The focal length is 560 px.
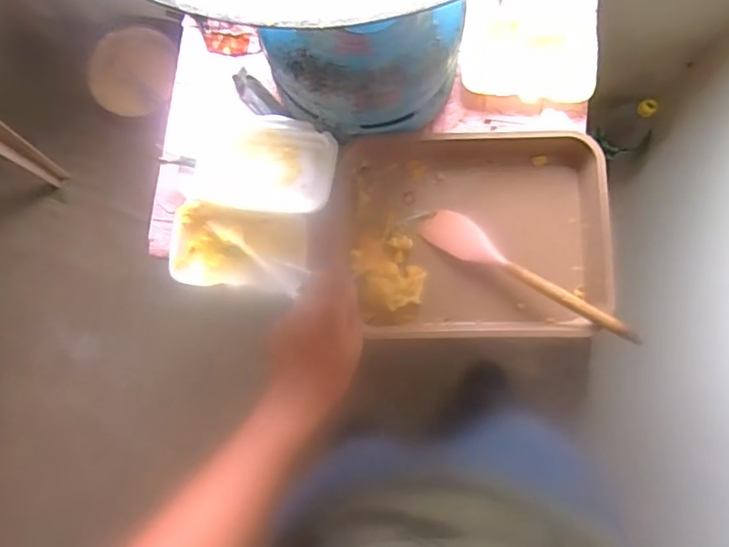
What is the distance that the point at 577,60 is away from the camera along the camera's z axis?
0.861 meters

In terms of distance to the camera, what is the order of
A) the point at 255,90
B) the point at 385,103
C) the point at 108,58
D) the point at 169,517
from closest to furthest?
the point at 169,517 → the point at 385,103 → the point at 255,90 → the point at 108,58

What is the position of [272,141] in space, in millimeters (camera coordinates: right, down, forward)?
(-131, -187, 805)

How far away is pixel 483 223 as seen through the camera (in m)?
0.809

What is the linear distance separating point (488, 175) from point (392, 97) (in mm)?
196

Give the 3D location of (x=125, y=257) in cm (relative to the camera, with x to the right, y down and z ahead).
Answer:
(-68.4, -4.7, 161.7)

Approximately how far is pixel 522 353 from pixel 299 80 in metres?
0.990

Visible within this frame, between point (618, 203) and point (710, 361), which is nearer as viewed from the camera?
point (710, 361)

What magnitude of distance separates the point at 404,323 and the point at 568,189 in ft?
1.010

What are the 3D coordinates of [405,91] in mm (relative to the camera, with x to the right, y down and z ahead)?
(51, -225, 707)

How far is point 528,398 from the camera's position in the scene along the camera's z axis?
145.4 centimetres

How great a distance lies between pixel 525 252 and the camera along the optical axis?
801mm

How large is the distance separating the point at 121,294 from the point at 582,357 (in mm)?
1270

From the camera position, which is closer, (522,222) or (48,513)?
(522,222)

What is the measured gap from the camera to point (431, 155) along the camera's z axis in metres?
0.820

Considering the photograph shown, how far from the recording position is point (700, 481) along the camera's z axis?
89.0 centimetres

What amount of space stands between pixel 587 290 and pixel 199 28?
0.728 m

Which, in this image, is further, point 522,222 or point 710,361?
point 710,361

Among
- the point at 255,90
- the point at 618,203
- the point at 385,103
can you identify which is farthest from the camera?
the point at 618,203

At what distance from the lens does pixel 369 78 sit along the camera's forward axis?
684mm

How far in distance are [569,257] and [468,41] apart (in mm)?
363

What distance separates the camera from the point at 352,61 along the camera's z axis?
67.6cm

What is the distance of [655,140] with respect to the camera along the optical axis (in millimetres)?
1373
